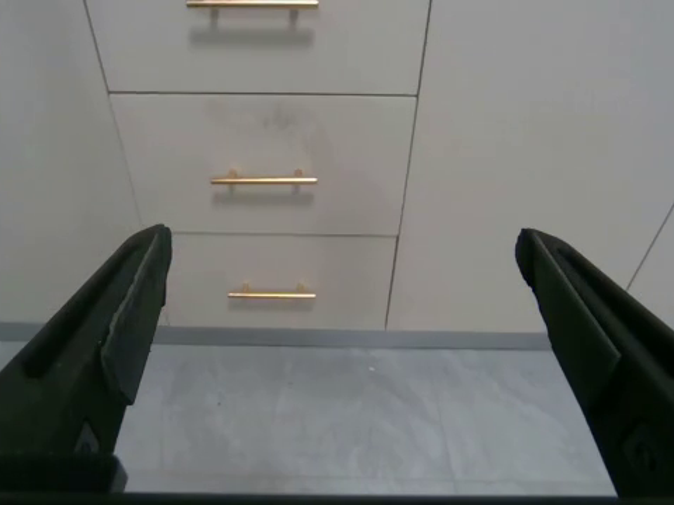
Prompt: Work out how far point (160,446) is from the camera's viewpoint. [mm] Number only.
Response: 781

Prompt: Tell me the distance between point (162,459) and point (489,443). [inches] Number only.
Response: 22.4

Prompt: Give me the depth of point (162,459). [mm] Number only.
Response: 766

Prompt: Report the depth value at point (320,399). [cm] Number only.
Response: 85.8

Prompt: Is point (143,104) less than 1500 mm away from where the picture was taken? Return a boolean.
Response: true

